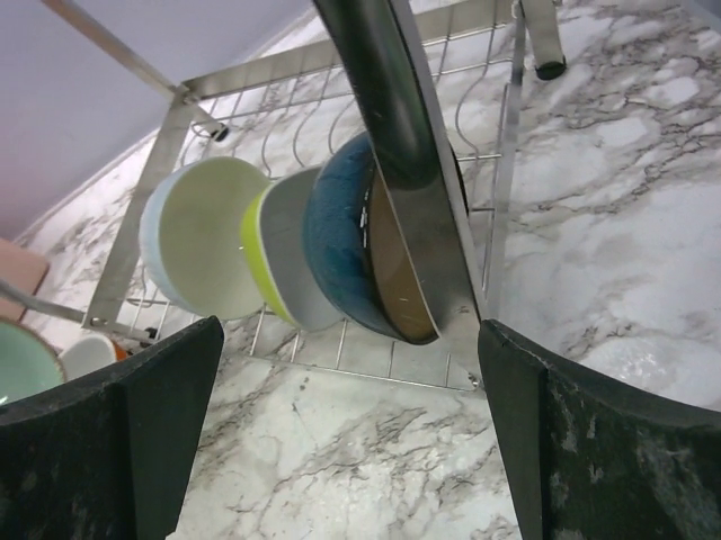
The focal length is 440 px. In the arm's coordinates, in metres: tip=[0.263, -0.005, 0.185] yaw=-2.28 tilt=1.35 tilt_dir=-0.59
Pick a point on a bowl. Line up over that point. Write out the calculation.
Bowl: at (272, 230)
Where the gripper would land: (481, 404)
Gap right in the image ~ -0.080 m
Gap up in the image ~ 0.091 m
Image right, in the arm's axes = (cos(yaw), sin(yaw)) = (cos(-2.28), sin(-2.28)) = (-0.651, -0.759)
Image up, in the arm's axes = (-sin(yaw), cos(yaw)) = (0.759, -0.651)
Move = gap right * image right + gap up * image up = -0.080 * (-0.651, -0.759) + 0.091 * (0.759, -0.651) = (0.121, 0.001) m
New position = tip + move = (0.263, -0.005) + (0.121, 0.001) = (0.384, -0.004) m
Length of the move = sqrt(0.121**2 + 0.001**2) = 0.121 m
Already lined up (within 0.02 m)? 0.121 >= 0.02, so no
